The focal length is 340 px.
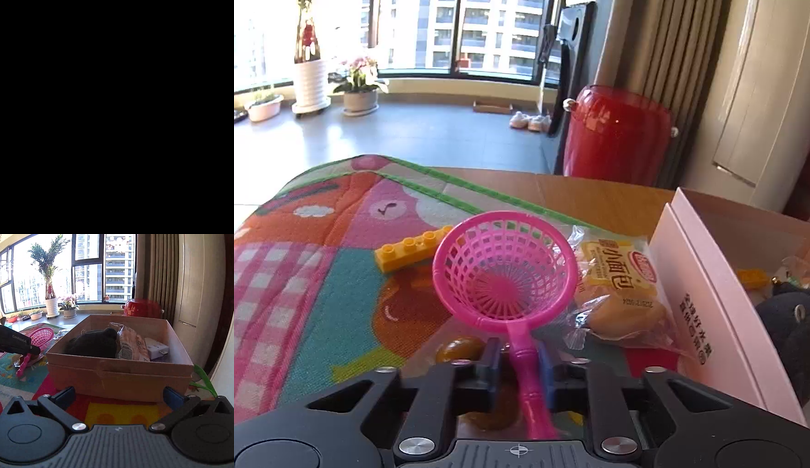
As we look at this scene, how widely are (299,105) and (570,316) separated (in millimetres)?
2666

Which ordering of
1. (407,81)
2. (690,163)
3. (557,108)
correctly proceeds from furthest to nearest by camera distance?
(407,81) > (557,108) > (690,163)

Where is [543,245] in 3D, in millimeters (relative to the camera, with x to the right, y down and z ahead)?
(10, 6, 171)

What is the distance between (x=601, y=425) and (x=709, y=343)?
5.22 inches

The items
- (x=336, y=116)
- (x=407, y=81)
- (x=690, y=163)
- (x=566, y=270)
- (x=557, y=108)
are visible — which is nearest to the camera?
(x=566, y=270)

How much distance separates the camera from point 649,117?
746mm

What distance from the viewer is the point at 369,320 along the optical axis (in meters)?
0.177

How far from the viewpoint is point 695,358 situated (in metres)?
0.173

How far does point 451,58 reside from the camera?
237.2cm

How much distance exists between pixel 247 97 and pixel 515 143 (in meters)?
2.437

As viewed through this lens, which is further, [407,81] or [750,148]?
[407,81]

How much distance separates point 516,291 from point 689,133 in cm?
93.9

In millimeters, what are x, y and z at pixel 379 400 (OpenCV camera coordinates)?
(-34, 39, 69)

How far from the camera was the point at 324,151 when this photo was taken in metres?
1.601

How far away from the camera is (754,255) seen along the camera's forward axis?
256 millimetres

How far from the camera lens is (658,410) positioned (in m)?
0.071

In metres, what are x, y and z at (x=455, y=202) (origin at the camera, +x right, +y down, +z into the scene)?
(-0.057, -0.027, 0.291)

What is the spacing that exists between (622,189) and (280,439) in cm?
38.3

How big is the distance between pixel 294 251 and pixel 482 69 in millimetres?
2640

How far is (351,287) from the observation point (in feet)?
0.632

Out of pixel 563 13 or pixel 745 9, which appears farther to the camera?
pixel 563 13

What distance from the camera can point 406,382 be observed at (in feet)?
0.273

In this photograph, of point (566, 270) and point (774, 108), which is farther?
point (774, 108)
